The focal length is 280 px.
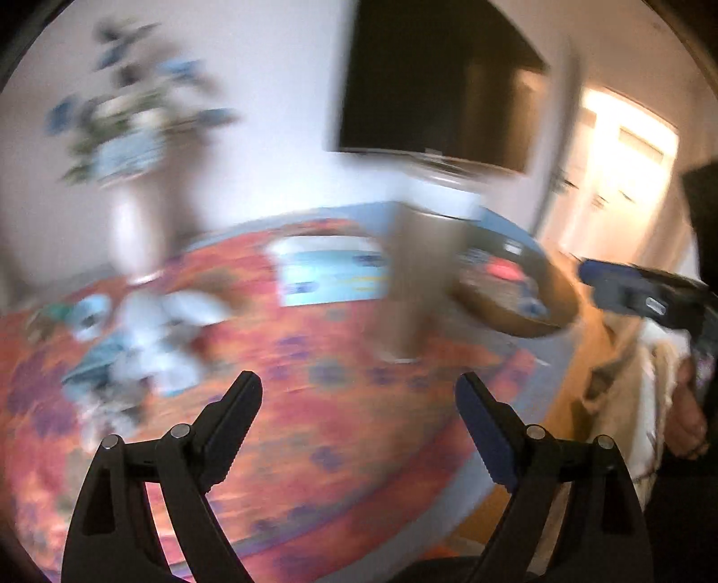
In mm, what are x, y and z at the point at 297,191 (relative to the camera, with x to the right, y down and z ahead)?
(-126, -231, 551)

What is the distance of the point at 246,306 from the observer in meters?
0.329

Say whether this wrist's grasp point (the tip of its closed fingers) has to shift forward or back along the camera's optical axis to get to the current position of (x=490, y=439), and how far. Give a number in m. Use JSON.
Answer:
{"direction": "back", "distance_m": 0.058}

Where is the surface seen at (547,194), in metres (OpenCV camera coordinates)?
(1.316, -0.724, 1.458)

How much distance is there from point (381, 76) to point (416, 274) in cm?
41.3

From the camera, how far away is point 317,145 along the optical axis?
50.8cm

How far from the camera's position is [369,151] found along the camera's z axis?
0.479 m

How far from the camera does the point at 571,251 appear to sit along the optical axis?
2.790 m

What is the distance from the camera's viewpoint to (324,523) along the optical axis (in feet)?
0.514

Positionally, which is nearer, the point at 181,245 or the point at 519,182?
the point at 181,245

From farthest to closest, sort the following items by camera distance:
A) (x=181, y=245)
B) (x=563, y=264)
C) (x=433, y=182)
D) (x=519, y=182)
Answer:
(x=563, y=264), (x=519, y=182), (x=181, y=245), (x=433, y=182)

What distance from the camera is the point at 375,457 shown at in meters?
0.207

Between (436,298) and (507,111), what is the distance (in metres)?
0.812

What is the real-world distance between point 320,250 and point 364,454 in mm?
241

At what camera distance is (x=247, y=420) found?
88 millimetres

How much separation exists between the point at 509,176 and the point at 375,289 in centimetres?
111.7

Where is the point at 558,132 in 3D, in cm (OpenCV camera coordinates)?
(121.1, -100.3, 108.7)

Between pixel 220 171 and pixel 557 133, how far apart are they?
5.835 feet

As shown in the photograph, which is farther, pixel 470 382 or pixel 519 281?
pixel 519 281

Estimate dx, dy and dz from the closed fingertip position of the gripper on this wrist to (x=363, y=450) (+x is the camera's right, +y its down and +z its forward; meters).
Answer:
(0.006, 0.094, 0.081)

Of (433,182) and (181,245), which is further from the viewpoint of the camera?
(181,245)

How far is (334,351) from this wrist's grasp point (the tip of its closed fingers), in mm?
166

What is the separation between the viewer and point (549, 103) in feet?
2.830

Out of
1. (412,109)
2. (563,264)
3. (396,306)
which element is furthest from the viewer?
(563,264)

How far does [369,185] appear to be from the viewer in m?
0.651

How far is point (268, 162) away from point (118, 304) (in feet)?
1.216

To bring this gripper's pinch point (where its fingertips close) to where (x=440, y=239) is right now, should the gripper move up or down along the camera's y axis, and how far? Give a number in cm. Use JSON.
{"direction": "up", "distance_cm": 8.1}
